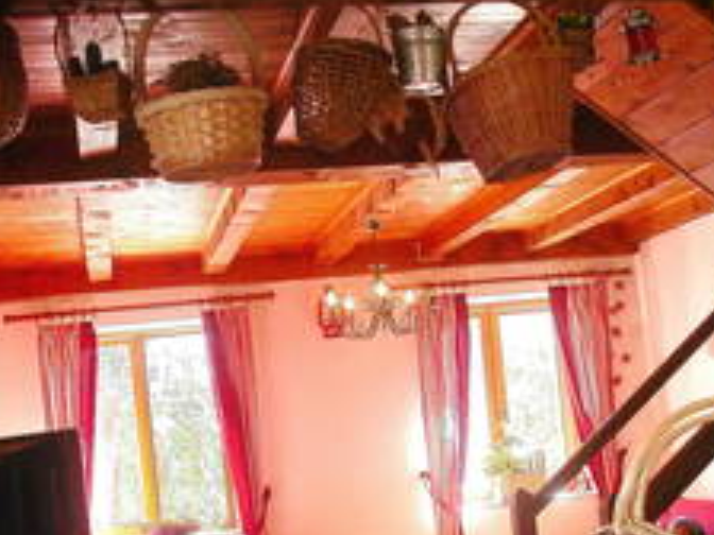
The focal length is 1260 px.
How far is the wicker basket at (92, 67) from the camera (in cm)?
315.0
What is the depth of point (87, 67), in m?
3.080
